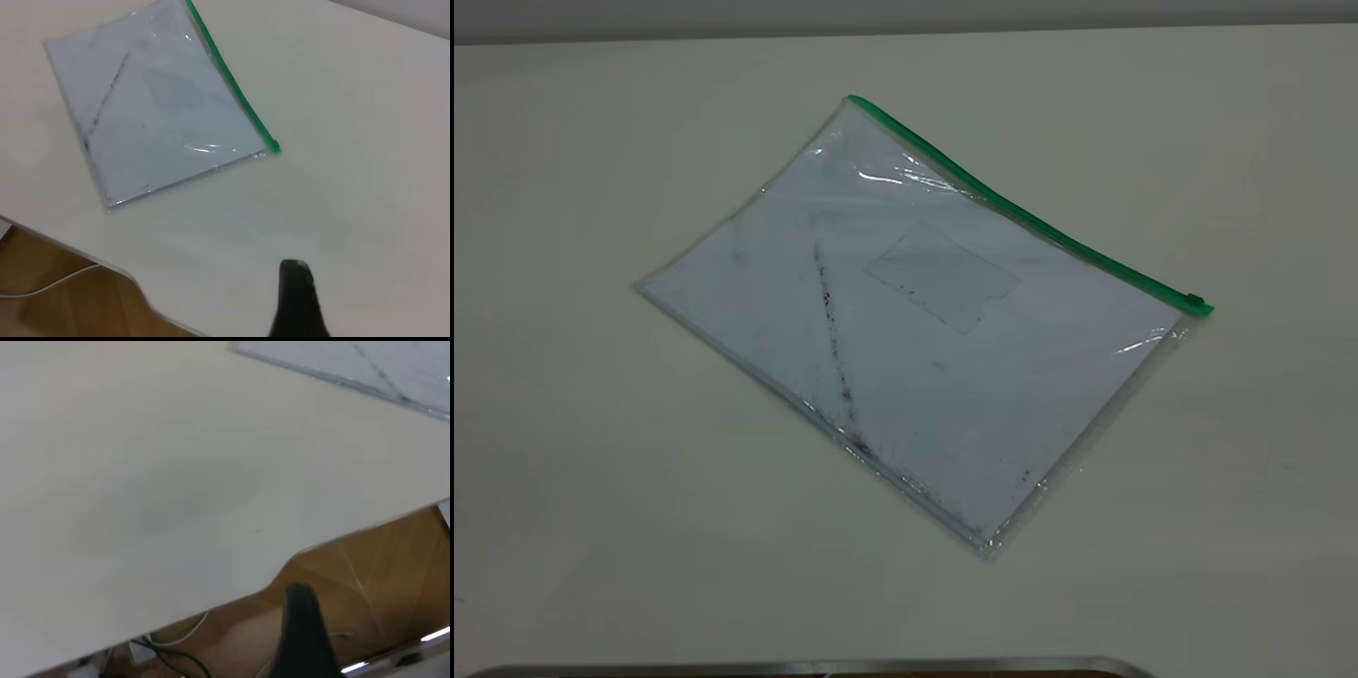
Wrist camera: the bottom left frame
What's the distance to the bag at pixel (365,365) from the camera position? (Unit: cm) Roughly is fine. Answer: The camera is 50 centimeters from the bag at pixel (365,365).
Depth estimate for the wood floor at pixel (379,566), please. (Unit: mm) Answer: I'd say 1341 millimeters.
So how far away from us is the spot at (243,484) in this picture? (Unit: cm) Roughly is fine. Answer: Maybe 46 centimeters.
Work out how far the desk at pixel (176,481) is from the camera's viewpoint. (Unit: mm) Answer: Close to 456 millimeters.
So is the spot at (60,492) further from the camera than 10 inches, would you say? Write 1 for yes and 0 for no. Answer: 1
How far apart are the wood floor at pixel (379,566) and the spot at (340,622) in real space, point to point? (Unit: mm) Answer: My estimate is 217 millimeters.
